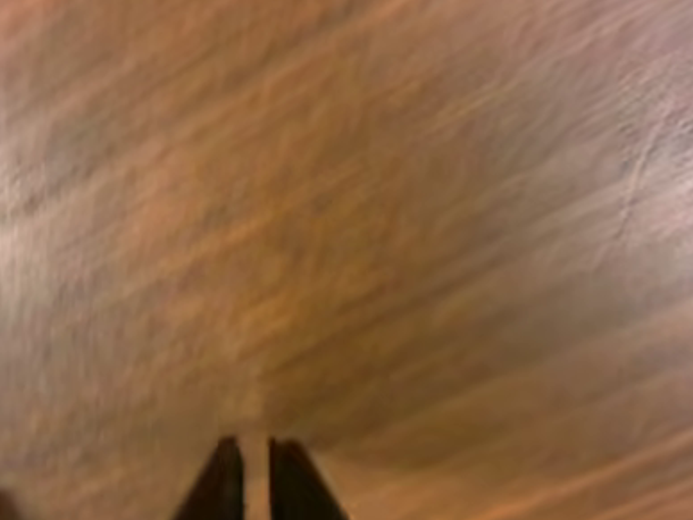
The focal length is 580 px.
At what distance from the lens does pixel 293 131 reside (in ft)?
0.279

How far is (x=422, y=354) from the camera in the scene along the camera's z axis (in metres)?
0.104

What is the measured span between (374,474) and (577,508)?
0.043m

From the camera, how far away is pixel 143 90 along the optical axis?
80 mm

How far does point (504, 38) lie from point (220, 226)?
0.049 metres

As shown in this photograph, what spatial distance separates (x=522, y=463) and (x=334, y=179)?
6.8 centimetres

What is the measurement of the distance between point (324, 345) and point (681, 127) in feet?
0.211

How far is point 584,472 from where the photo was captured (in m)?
0.119

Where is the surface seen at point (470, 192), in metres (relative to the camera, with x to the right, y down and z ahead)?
(0.019, -0.011, 0.093)

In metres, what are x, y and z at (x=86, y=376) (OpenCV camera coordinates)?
(-0.046, 0.020, 0.097)

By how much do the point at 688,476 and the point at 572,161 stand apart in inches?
2.84

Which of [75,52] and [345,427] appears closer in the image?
[75,52]

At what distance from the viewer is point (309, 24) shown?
0.079 m

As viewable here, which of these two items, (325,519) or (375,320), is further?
(375,320)

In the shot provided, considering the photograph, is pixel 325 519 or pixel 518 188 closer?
pixel 325 519

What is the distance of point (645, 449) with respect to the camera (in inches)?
4.67

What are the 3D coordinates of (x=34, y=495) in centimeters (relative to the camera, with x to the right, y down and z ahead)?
(-6.1, 4.6, 10.6)

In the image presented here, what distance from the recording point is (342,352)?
101 mm

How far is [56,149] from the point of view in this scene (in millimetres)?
81

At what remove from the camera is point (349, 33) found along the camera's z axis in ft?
0.265
